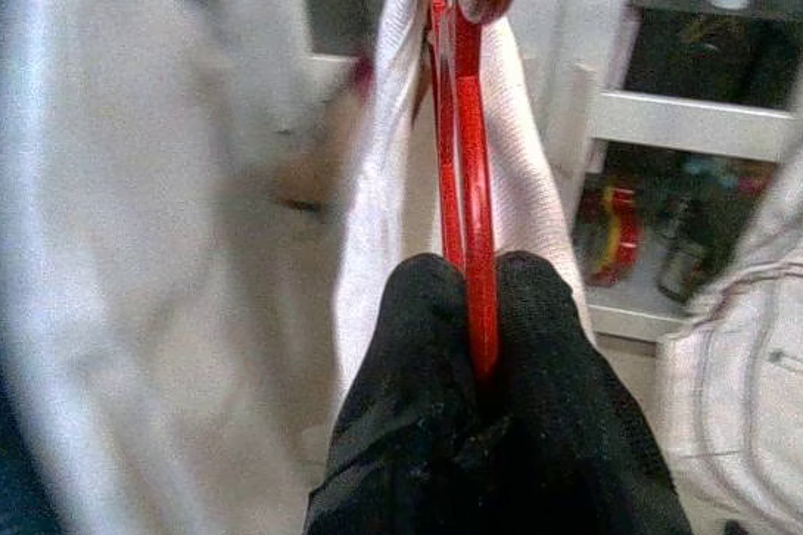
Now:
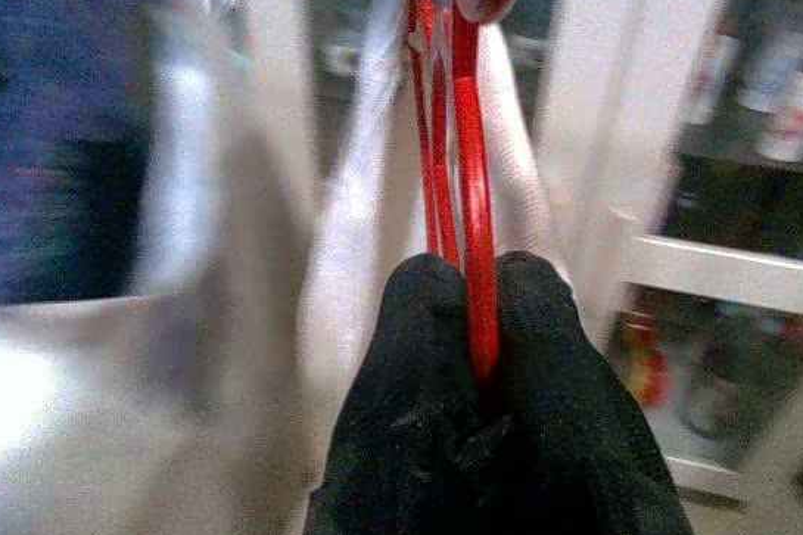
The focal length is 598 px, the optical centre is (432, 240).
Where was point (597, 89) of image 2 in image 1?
out of view
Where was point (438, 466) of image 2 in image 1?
on the gripper
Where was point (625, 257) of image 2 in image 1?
[593, 113]
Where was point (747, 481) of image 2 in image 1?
hidden
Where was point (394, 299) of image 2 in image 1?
on the gripper
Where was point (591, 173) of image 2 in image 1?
[557, 28]
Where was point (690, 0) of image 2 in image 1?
out of view
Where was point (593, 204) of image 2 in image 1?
[560, 59]
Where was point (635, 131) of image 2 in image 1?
out of view
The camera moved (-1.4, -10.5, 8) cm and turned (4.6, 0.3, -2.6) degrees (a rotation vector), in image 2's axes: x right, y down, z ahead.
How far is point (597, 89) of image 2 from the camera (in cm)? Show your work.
Match in image 1: out of view, so can't triangulate
Depth by eye ≈ 53.4 cm
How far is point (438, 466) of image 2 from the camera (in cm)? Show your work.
Match in image 1: it moves with the camera, so can't triangulate
Depth by eye ≈ 5.8 cm
